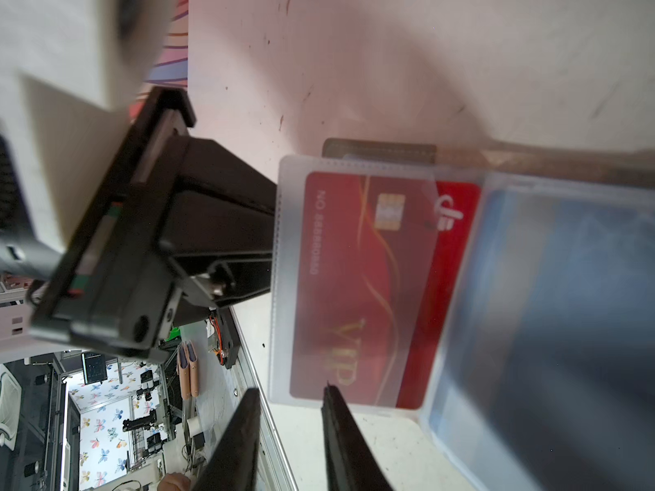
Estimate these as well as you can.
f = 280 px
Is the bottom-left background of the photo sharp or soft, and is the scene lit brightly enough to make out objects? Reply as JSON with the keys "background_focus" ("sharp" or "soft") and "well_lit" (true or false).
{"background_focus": "soft", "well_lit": true}
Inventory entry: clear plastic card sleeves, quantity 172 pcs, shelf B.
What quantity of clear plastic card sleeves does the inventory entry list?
172 pcs
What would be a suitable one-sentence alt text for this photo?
A red VIP card with a gold chip sits in a clear plastic sleeve on a pale surface, beside black mechanical parts.
How far is the red card at pixel (356, 276) from the point at pixel (572, 318)? Don't use digits.
Fifty-six millimetres
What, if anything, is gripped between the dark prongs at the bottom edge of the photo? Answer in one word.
Nothing
